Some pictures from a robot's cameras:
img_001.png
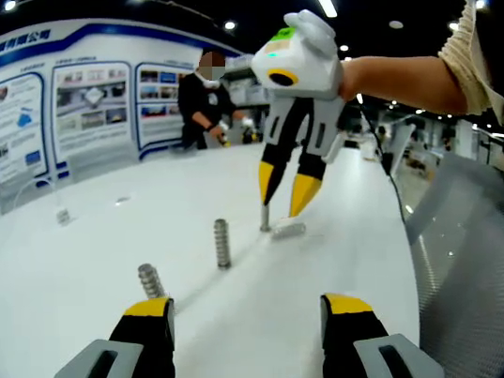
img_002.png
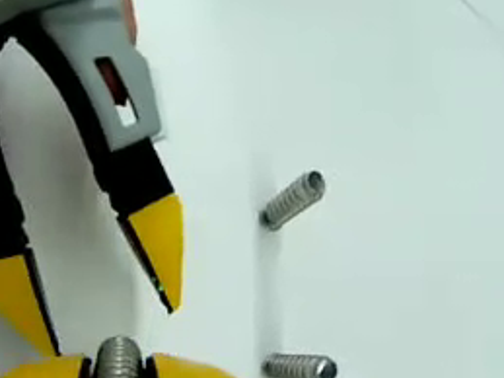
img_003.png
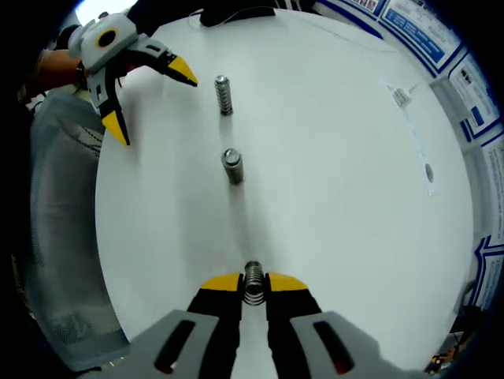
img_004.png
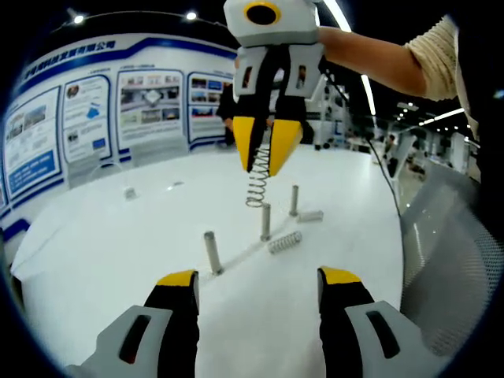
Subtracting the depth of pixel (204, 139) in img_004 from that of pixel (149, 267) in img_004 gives -213 cm.
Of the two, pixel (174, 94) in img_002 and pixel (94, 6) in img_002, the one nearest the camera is pixel (94, 6) in img_002.
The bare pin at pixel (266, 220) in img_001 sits 28 cm from the camera.
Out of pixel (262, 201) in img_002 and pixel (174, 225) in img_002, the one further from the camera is pixel (262, 201) in img_002.
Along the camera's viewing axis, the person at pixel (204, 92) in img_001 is 121 cm out.
